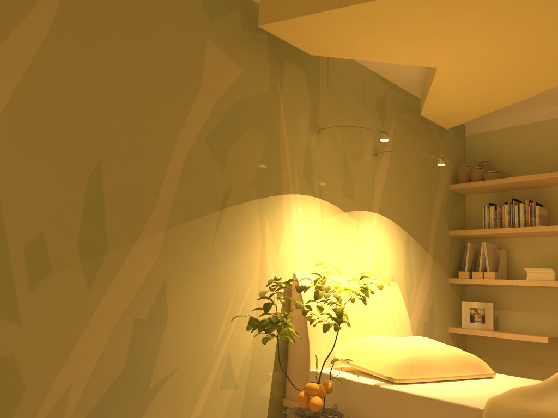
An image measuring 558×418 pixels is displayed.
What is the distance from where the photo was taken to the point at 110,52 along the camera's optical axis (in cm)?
214

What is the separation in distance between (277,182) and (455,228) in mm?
2112

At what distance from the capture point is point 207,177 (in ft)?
8.00

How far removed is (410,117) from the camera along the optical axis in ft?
12.5

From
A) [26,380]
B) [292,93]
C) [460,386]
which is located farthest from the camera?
[292,93]

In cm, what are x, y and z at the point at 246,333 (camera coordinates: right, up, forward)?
(-17, -65, 253)

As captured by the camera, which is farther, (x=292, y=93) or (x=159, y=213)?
(x=292, y=93)

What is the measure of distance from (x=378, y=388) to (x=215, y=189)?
1233 mm

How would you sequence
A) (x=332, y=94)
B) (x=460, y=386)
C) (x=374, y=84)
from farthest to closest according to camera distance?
(x=374, y=84), (x=332, y=94), (x=460, y=386)

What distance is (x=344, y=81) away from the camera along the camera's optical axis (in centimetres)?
328

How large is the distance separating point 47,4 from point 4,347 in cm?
136

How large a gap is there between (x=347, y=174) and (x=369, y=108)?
0.58 m

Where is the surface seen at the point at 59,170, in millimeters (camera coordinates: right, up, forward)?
(-882, 157, 1944)

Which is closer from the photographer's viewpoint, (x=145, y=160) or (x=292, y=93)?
(x=145, y=160)

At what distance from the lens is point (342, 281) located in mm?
2978

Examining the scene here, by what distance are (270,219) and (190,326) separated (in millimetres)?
744

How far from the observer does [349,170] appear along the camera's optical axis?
3.23m

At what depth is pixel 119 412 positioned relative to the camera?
6.67ft

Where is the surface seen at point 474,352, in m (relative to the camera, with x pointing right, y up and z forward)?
(1.65, -1.21, 4.08)

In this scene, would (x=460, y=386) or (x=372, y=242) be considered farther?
(x=372, y=242)

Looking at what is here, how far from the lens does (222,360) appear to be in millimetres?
2409

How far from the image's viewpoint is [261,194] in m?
2.68

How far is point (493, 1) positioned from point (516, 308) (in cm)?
260
